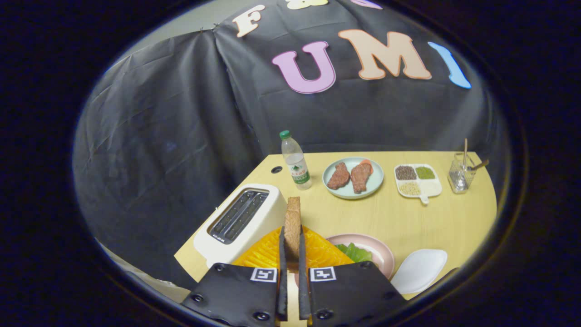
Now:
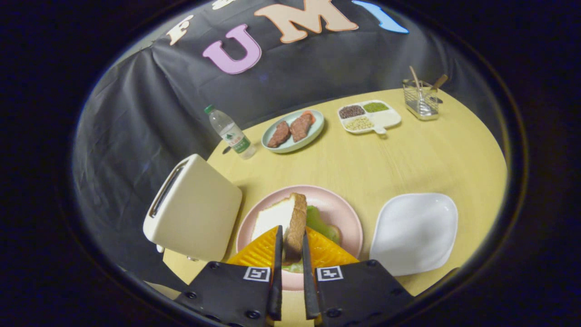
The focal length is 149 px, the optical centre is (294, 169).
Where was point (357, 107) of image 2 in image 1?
[411, 170]
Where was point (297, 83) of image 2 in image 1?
[361, 123]
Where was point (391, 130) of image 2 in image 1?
[431, 199]
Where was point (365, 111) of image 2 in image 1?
[416, 175]
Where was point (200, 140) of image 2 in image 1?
[248, 149]
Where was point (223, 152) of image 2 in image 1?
[272, 171]
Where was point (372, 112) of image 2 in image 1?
[422, 179]
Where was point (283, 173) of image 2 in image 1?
[341, 218]
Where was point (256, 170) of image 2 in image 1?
[312, 206]
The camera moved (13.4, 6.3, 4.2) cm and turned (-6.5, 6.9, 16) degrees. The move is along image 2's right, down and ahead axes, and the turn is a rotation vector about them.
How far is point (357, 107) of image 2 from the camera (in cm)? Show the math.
In image 1: (411, 170)
Lens distortion: too large to triangulate
Depth by eye ≈ 37.9 cm
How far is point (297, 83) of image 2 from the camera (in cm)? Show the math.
In image 1: (361, 123)
Lens distortion: too large to triangulate
Depth by eye ≈ 55.1 cm
